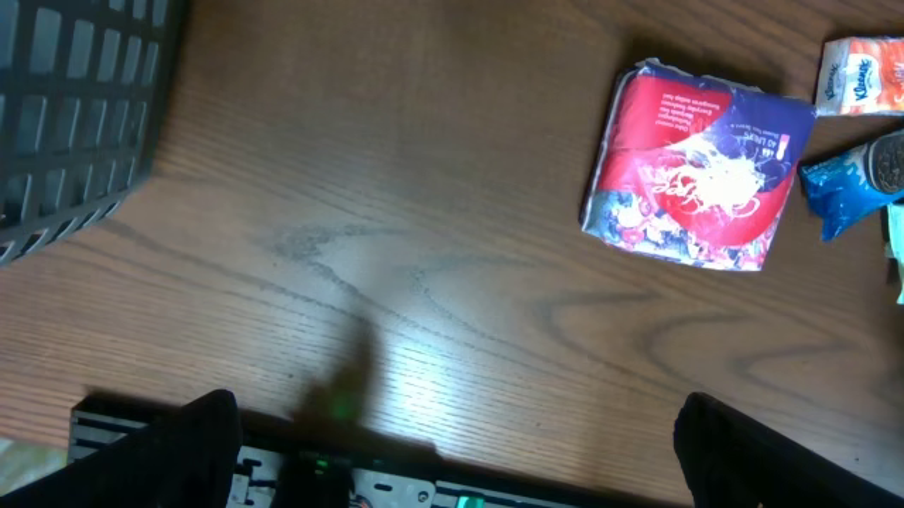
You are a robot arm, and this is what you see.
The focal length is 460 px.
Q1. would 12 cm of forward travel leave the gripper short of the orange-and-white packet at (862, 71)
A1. yes

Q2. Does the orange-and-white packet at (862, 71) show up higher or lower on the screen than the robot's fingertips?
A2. higher

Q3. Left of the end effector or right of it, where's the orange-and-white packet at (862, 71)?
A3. right

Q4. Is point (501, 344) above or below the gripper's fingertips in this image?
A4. above

